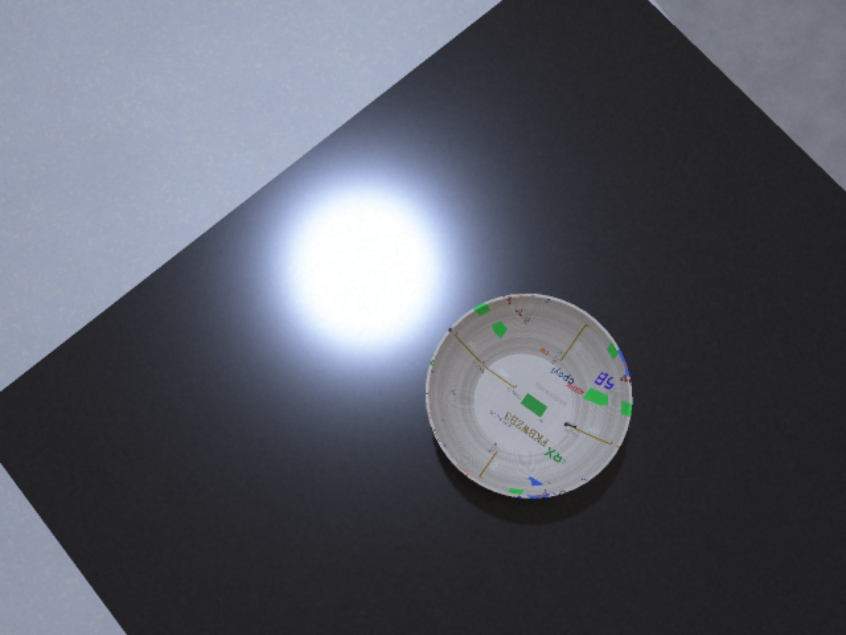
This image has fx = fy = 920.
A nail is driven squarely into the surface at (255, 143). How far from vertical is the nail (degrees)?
Roughly 0 deg.
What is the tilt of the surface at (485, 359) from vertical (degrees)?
Roughly 45 deg.
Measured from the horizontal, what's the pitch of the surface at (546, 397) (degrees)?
Roughly 0 deg.
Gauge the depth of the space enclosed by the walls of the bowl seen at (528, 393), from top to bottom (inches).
Roughly 1.1 in.
